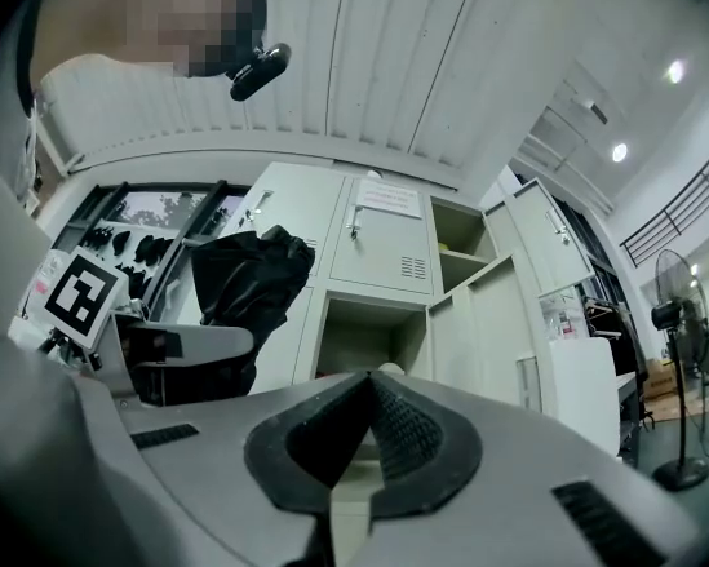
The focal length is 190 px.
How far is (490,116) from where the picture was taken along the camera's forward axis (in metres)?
0.997

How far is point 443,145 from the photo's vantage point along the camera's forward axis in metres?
1.349

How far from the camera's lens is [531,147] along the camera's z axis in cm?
243.5

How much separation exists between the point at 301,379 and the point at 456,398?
34.4 centimetres

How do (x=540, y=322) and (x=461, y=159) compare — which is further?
(x=461, y=159)

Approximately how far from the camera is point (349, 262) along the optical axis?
48.6 cm

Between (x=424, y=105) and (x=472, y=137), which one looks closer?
(x=424, y=105)

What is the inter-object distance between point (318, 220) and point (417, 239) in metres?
0.298

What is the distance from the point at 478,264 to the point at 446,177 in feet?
3.975

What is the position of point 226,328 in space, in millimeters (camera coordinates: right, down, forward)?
(-113, 40, 156)

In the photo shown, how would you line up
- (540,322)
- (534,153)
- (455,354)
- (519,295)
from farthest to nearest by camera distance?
(534,153) > (455,354) > (519,295) > (540,322)

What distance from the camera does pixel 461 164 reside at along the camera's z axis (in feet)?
4.786

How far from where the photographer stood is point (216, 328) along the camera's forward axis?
0.485ft

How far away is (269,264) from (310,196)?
1.487ft

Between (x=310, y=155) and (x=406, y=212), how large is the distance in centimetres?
123.9

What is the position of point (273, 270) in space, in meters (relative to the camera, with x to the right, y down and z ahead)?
(-0.089, -0.014, 0.207)

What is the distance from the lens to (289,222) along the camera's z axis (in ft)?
1.712

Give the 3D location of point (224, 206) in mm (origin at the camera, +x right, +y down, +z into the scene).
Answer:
(-1219, -701, 1565)

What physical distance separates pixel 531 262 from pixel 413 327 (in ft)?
1.416

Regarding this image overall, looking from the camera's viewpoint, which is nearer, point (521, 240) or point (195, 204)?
point (521, 240)

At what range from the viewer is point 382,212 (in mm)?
587

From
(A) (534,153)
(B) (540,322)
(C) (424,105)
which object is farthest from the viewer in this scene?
(A) (534,153)

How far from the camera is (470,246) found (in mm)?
800
